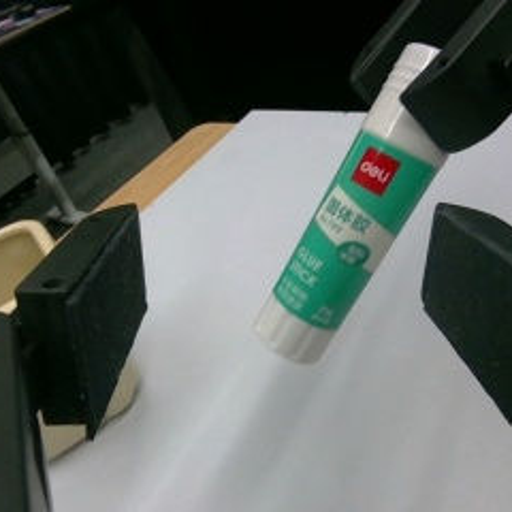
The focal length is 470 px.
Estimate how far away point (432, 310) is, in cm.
10.9
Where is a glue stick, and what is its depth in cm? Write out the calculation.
Location: (344, 220)
Opposite edges: (329, 187), (403, 224)
Size in the image = √((403 - 329)² + (224 - 187)²) = 83 px
True size ≈ 2.3 cm
Distance = focal length · true size / size in the image = 470 · 2.3 / 83 = 13.0 cm
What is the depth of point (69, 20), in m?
1.176
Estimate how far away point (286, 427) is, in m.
0.249
